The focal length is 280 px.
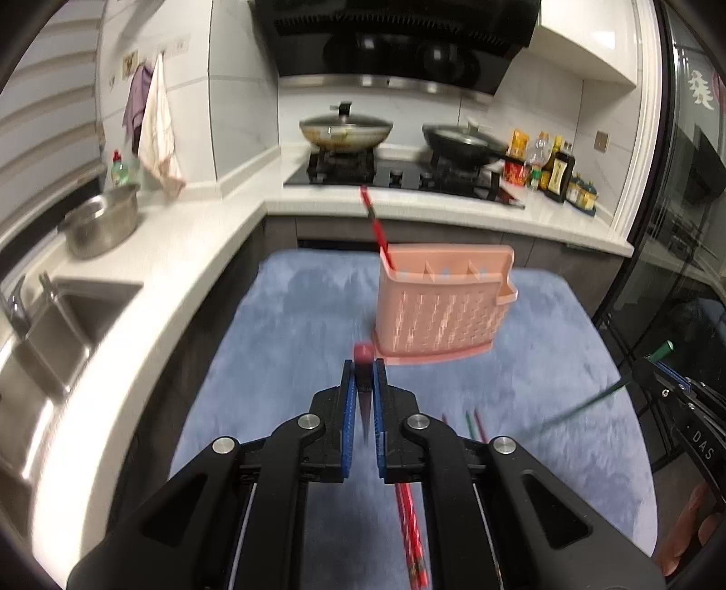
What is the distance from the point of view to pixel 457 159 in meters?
0.824

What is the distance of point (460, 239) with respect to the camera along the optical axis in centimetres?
75.1

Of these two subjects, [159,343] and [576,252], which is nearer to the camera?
[159,343]

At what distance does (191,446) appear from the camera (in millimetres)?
255

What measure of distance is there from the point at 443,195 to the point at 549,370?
1.905 feet

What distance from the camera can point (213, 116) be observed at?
54.0 cm

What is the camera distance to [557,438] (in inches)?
10.85

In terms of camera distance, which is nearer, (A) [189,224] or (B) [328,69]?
(A) [189,224]

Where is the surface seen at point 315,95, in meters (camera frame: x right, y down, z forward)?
(-0.208, -0.849, 0.957)

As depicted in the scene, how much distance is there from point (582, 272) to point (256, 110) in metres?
1.324

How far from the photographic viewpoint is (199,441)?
26.3 centimetres

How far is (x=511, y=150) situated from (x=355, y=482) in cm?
136.8

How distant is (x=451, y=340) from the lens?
35.8 centimetres

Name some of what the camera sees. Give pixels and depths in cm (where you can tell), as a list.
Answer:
- blue-grey mat (282, 318): 43.1 cm
- basket (442, 314): 32.4 cm
- red chopstick (364, 352)

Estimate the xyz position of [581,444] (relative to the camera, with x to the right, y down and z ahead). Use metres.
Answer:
(0.308, 0.212, 0.261)

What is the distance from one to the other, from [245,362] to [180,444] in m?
0.153

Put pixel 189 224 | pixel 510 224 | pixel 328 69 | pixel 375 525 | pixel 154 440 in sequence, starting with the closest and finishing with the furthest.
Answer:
pixel 375 525, pixel 154 440, pixel 189 224, pixel 510 224, pixel 328 69

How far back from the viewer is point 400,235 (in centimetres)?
74.7
